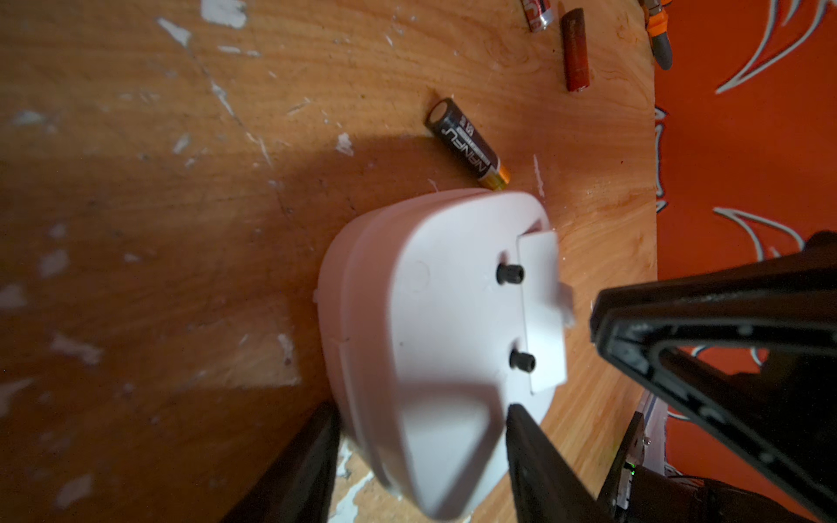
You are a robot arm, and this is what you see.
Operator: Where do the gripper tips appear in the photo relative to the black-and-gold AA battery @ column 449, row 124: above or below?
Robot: The gripper tips appear below the black-and-gold AA battery @ column 449, row 124 in the photo.
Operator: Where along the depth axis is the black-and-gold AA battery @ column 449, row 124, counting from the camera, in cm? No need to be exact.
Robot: About 12 centimeters from the camera.
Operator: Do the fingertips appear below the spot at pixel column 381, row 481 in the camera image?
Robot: No.
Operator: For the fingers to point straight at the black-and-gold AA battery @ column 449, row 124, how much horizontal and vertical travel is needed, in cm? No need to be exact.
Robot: 1 centimeter to the right and 8 centimeters up, roughly.
